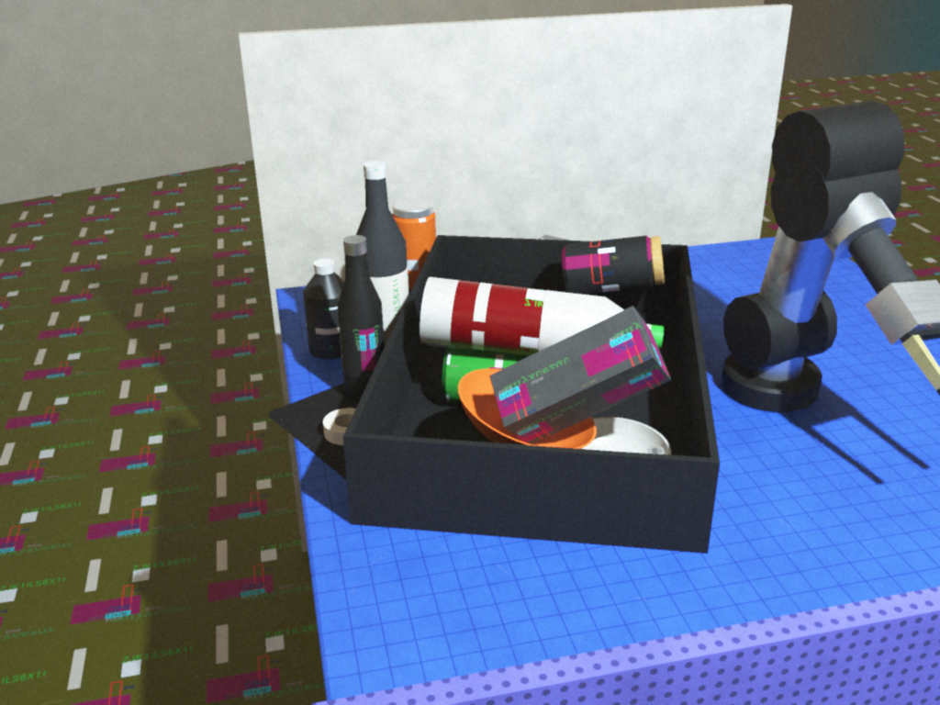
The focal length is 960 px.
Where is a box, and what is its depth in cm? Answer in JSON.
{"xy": [579, 376], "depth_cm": 106.5}
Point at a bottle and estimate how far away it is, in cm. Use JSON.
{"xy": [359, 319], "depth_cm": 127.0}
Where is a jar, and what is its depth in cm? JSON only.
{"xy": [612, 264], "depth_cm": 142.1}
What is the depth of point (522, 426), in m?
1.093
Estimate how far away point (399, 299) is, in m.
1.367
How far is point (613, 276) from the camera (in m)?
1.426
